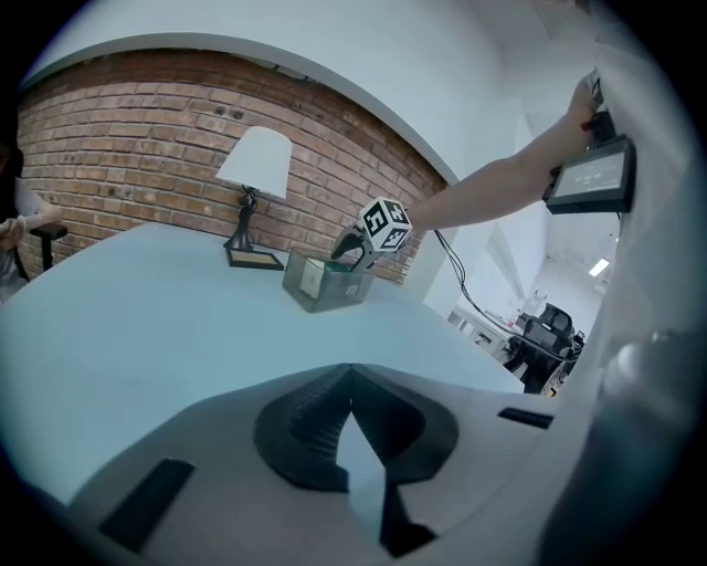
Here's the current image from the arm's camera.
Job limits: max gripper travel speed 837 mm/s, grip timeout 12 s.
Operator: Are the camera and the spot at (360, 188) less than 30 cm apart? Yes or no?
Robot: no
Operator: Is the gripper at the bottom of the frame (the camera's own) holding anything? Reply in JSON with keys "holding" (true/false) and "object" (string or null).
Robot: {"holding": false, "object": null}
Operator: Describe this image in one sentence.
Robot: A fisheye view from a gripper over a pale table with a lamp and a clear bin, where someone's arm works a second gripper with a marker cube at the bin, in front of a brick wall.
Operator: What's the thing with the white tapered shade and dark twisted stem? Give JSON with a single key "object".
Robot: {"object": "table lamp"}
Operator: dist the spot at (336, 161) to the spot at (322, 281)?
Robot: 55 cm
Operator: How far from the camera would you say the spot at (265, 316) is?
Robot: 27 cm
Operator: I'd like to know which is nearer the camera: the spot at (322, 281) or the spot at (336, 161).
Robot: the spot at (322, 281)
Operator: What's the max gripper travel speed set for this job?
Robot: 837 mm/s
